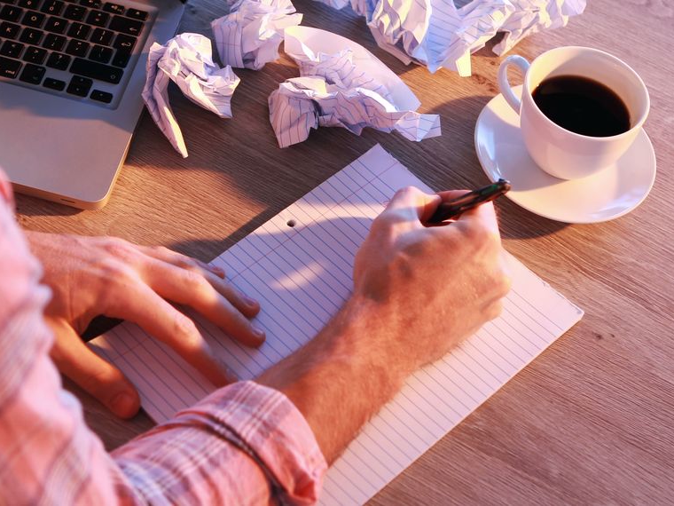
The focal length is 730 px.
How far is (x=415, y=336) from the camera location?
2.29 feet

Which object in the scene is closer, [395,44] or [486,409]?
[486,409]

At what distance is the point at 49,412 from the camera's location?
1.29 feet

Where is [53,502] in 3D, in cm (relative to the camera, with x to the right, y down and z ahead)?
(-16, 14, 41)

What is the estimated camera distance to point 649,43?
96 centimetres

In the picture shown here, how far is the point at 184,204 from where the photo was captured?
0.79 m

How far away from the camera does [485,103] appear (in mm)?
898

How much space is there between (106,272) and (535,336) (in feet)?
1.41

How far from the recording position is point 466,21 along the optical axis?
0.91 m

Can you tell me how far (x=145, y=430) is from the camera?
665 mm

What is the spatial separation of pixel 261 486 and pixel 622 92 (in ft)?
1.83

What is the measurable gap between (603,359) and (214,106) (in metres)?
0.50

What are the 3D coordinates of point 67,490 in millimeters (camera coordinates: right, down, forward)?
(-160, 141, 425)

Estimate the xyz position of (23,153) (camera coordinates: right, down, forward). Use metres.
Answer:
(-0.34, -0.11, 0.76)

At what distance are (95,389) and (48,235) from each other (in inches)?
6.3

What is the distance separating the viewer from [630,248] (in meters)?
0.82

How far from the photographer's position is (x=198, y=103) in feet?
2.73

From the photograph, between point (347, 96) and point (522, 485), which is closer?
point (522, 485)

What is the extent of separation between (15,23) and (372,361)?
1.84ft

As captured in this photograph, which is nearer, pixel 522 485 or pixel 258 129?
pixel 522 485

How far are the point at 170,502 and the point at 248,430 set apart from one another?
0.27 feet
